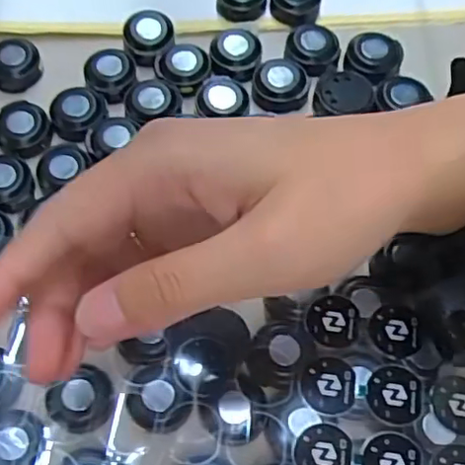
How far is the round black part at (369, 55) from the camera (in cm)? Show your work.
Edge pixels: (343, 58), (403, 58)
True size ≈ 3.3 cm
Size in pixels = 403 - 343 = 60 px
Focal length ≈ 580 px
Distance from the camera = focal length * true size / size in pixels = 580 * 3.3 / 60 = 31.9 cm
